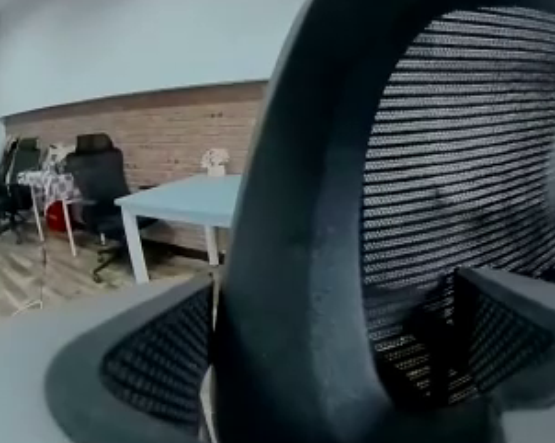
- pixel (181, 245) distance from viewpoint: 2.65 m
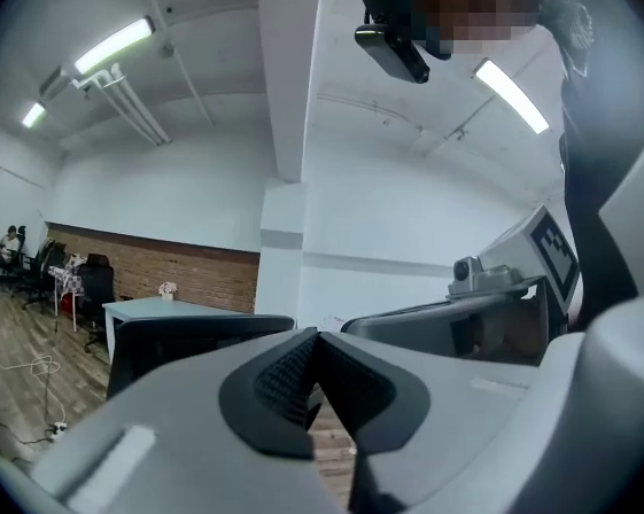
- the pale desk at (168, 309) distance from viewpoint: 1.31 m
